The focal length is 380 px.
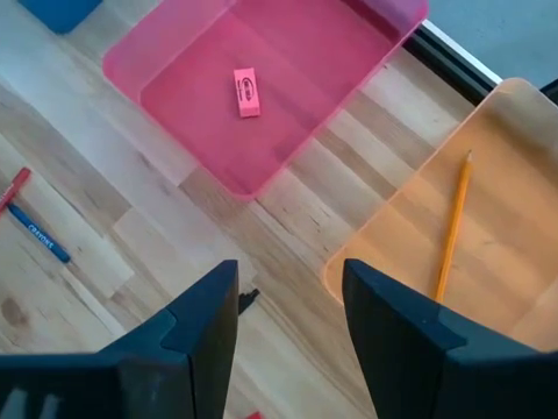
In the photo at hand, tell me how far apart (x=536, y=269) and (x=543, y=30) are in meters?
1.414

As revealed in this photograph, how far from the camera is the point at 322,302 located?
36.6cm

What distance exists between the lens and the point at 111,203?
1.215ft

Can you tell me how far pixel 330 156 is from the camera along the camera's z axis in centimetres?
39.0

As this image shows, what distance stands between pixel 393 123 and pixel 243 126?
156 millimetres

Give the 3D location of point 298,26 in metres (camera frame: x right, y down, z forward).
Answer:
(0.021, -0.199, 0.410)

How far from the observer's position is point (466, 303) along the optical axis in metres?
0.372

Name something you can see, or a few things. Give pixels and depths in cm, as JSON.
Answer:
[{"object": "orange pencil", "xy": [453, 227], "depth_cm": 37.7}, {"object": "orange bin", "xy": [485, 221], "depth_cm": 38.5}]

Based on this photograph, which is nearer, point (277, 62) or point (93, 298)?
point (93, 298)

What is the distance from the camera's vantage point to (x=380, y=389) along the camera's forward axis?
0.273 ft

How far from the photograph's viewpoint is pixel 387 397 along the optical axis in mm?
80

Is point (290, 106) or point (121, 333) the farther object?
point (290, 106)

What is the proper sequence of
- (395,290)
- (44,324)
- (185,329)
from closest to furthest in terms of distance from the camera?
(185,329), (395,290), (44,324)

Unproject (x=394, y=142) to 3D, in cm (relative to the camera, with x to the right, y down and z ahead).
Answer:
(11.9, -6.9, 39.5)

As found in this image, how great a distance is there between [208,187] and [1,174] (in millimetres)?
214

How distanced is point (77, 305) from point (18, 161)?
0.531 feet

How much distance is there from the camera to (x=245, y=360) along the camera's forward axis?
354 mm

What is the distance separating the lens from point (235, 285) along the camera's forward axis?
0.299ft
